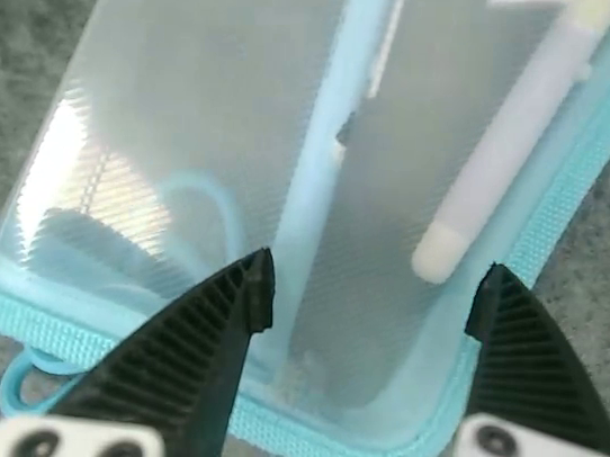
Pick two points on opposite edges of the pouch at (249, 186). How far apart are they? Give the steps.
True span ≈ 15.7 cm
Edges: (15, 186), (589, 186)
Span in pixels = 589 - 15 = 574 px
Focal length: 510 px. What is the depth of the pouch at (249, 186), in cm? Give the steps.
Distance = focal length · true span / span in pixels = 510 · 15.7 / 574 = 13.9 cm
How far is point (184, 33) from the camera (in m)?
0.129
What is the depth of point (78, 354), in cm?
13.7
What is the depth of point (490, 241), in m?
0.146
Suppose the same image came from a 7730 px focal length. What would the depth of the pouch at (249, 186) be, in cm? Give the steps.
Distance = focal length · true span / span in pixels = 7730 · 15.7 / 574 = 211.4 cm
